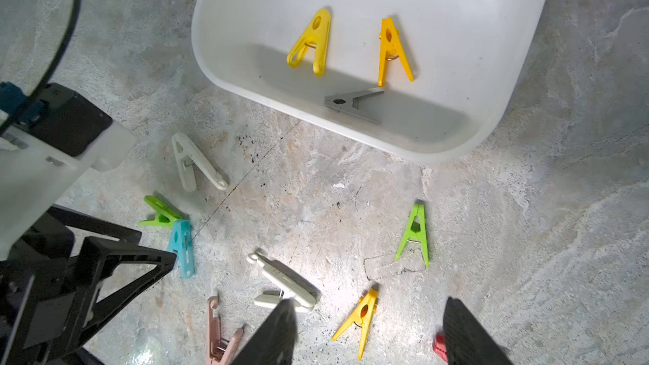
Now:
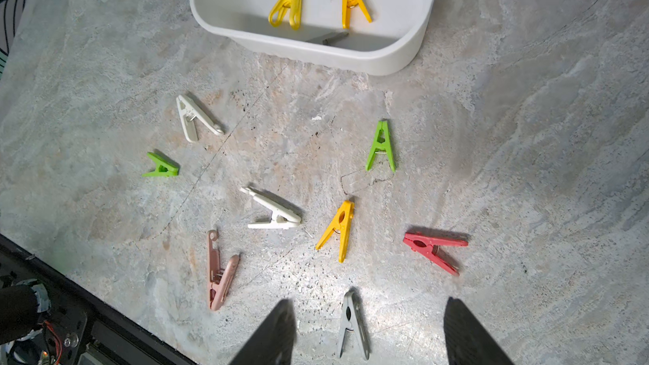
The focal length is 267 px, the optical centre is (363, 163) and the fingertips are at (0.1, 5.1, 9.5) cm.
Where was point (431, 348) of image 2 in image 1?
out of view
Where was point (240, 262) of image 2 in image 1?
[244, 335]
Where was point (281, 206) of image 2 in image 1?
[293, 282]
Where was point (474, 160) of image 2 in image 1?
[522, 266]
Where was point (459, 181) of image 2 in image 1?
[502, 287]
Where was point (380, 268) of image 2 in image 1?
out of view
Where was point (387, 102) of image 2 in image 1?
[424, 180]
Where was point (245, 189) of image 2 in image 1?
[252, 259]
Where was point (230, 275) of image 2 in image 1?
[232, 351]
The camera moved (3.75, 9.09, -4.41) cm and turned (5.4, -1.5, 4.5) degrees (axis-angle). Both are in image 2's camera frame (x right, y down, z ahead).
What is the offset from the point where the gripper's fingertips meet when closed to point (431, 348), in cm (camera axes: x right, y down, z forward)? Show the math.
In image 1: out of view, so can't triangulate
Depth ≈ 24.3 cm
Right of the camera ≈ 6.2 cm
Down from the camera ≈ 15.8 cm
Offset = (right, down, depth) - fingertips = (6.2, 15.8, 24.3) - (0.1, 5.1, 9.5) = (6.1, 10.7, 14.8) cm
Between the fingers? no
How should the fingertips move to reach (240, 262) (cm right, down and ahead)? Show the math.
In image 1: (244, 335)
Lens distortion: small
Without the rotation = (244, 335) rotated by (-5.4, 1.5, -4.5) degrees = (260, 380)
Parallax in y = 380 - 262 = 118 px
Pixels from centre = 380 - 163 = 217 px
Depth = (focal length × move down - pixels from centre × move ahead) / parallax = (267 × 9.09 - 217 × (-4.41)) / 118 = (2427.03 - (-956.97)) / 118 = 3384 / 118 = 28.7 cm
Right of the camera ≈ -13.3 cm
Down from the camera ≈ 10.0 cm
Offset = (right, down, depth) - fingertips = (-13.3, 10.0, 28.7) - (0.1, 5.1, 9.5) = (-13.4, 4.9, 19.2) cm
Between the fingers? no
